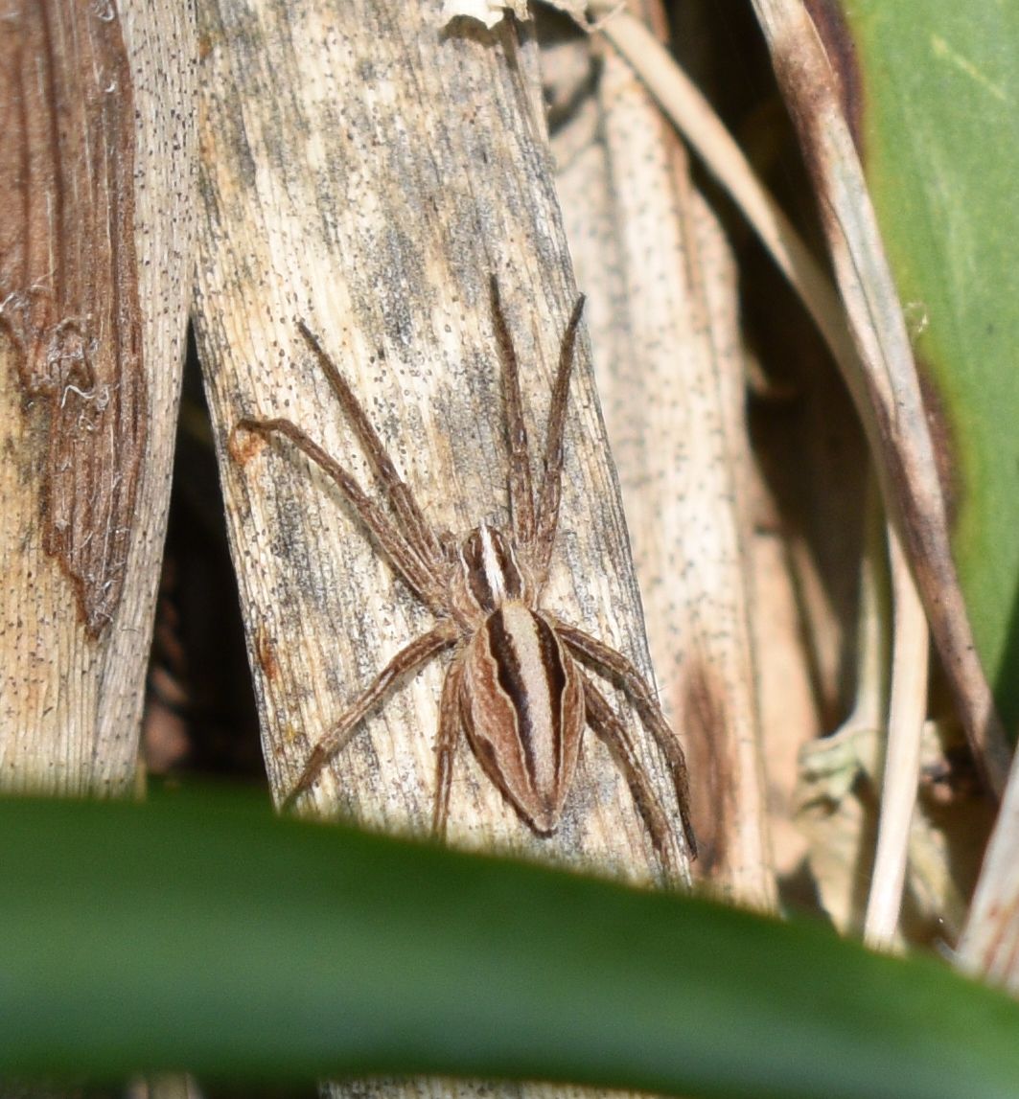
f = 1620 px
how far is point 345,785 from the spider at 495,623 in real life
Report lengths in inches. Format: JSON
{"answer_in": 0.5}
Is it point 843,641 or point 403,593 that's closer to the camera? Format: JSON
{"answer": "point 403,593"}
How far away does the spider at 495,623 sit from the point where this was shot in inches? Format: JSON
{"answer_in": 3.2}
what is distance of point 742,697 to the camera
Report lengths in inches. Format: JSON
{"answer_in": 3.5}
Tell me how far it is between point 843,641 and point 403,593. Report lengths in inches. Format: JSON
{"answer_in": 1.3}
